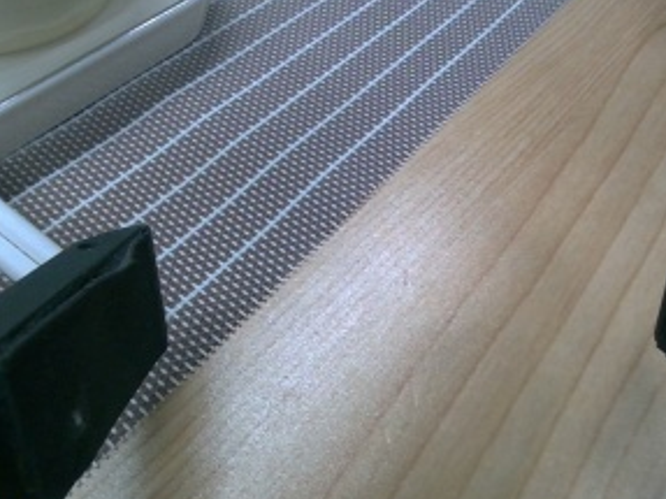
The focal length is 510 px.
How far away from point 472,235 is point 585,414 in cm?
4.9

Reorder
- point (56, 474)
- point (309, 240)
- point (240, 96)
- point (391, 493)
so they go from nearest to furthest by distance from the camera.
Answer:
point (56, 474), point (391, 493), point (309, 240), point (240, 96)

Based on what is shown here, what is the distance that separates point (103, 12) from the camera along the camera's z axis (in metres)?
0.156

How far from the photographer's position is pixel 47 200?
5.06 inches

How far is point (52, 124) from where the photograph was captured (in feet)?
0.447

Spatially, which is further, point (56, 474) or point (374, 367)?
point (374, 367)

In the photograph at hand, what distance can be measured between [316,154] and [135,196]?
0.047m

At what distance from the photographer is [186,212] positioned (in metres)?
0.128

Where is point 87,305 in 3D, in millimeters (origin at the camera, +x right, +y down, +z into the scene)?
(-33, 8, 71)

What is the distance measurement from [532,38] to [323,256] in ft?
0.371

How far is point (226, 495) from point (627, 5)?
21.0cm

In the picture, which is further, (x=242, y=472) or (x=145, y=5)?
(x=145, y=5)

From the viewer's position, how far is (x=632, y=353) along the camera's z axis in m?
0.111

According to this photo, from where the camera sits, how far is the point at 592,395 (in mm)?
106

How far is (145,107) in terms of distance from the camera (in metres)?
0.145

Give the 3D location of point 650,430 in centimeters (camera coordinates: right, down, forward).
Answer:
(6.9, 3.9, 10.2)

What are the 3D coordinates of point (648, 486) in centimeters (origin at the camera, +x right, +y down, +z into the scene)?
(6.4, 4.8, 9.6)

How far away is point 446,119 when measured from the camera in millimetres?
147

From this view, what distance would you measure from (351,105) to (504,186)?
5.0 cm

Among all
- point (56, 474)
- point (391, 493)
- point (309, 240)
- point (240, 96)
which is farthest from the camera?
point (240, 96)

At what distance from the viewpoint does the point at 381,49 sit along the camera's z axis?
0.531ft

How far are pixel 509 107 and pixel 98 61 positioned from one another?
114mm
